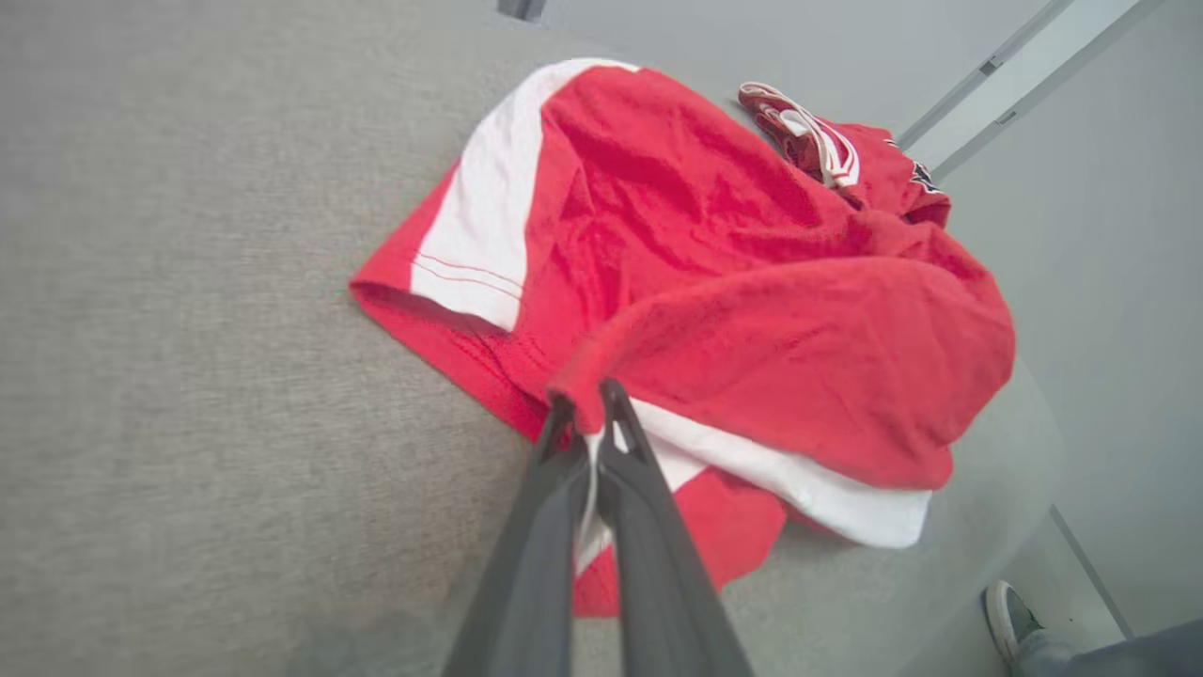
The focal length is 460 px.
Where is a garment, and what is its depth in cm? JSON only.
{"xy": [620, 247], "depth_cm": 21.5}
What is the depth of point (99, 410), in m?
0.115
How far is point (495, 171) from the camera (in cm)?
18.0
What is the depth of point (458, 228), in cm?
16.7
